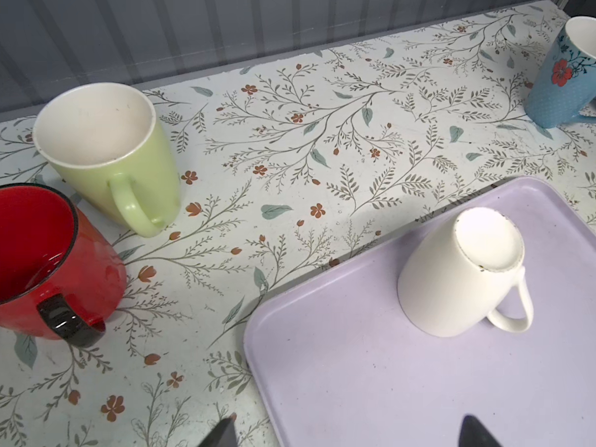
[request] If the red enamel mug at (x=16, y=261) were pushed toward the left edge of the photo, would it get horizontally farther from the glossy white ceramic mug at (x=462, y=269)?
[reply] Yes.
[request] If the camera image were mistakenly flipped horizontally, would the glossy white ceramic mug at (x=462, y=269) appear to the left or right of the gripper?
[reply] Left.
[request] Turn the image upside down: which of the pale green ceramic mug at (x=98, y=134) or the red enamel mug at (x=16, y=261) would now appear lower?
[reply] The pale green ceramic mug.
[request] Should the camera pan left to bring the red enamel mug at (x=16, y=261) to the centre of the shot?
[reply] Yes.
